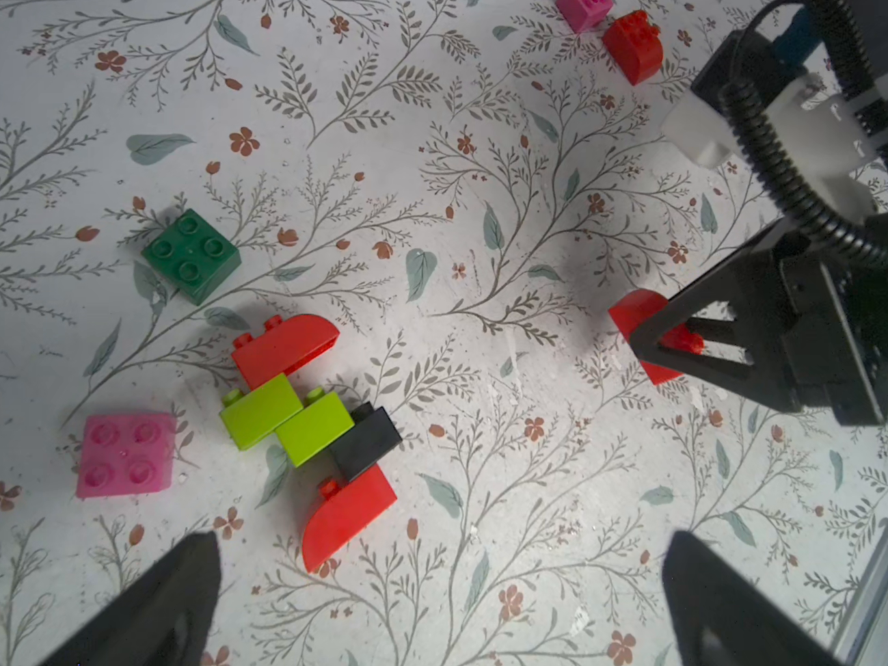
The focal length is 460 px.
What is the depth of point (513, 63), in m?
0.35
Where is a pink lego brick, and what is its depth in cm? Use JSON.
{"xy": [129, 441], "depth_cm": 20.0}
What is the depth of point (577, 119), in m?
0.36
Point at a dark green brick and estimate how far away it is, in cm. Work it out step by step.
Position in the image: (193, 256)
Edge pixels: (166, 229), (220, 282)
Size in the image = √((220 - 166)² + (282 - 229)²) = 76 px
Physical size ≈ 3.6 cm
Depth = focal length × physical size / size in the image = 460 × 3.6 / 76 = 21.8 cm
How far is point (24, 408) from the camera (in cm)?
20.7
